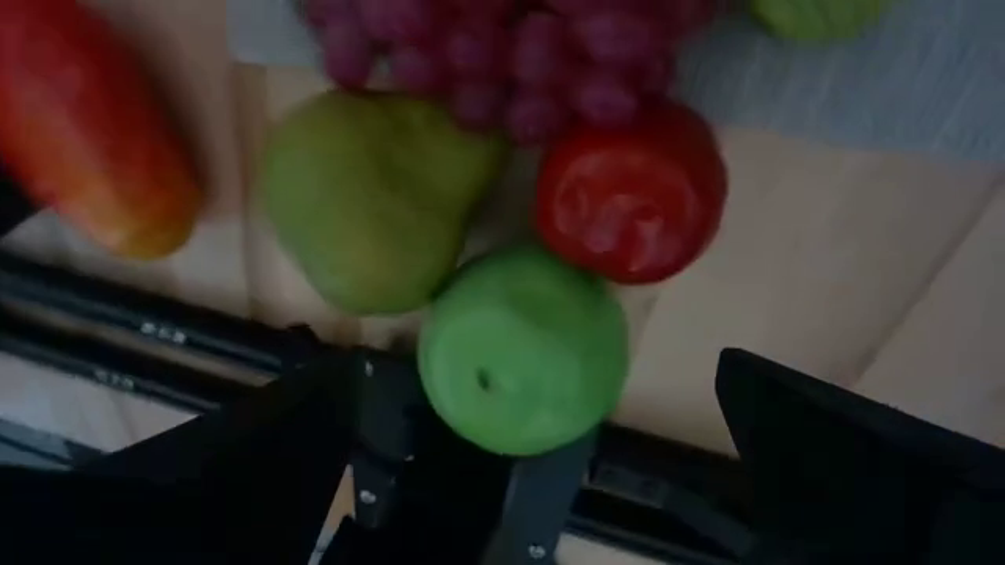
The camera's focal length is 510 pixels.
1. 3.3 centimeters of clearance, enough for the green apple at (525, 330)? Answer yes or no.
no
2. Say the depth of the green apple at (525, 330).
16.4 centimeters
